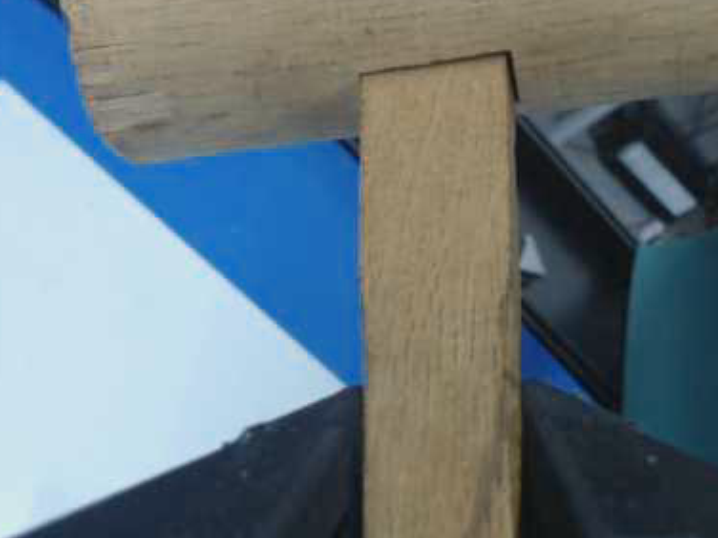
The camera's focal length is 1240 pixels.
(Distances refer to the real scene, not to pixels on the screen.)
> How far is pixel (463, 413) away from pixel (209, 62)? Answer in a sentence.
The distance from pixel (463, 413) to pixel (209, 62) is 2.2 inches.
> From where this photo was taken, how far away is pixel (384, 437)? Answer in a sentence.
Pixel (384, 437) sits 5.4 inches from the camera.
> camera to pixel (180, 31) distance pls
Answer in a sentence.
The estimated depth of pixel (180, 31) from the camera is 6.2 inches.
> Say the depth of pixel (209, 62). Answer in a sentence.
As far as I can tell, pixel (209, 62) is 6.2 inches from the camera.
